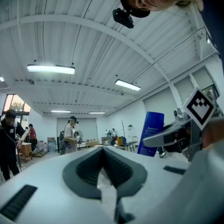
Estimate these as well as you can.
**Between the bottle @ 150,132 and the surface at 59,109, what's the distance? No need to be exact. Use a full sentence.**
The real-world distance between the bottle @ 150,132 and the surface at 59,109 is approximately 4.7 m.

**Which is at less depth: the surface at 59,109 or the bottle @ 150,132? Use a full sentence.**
Between the surface at 59,109 and the bottle @ 150,132, the one closer to the camera is the bottle @ 150,132.

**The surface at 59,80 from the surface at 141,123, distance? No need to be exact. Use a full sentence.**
The surface at 141,123 lies at a distance from the surface at 59,80 of about 4.3 m.

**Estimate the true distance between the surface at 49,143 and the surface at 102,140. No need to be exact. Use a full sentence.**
Between the surface at 49,143 and the surface at 102,140, the distance is 3.8 m.

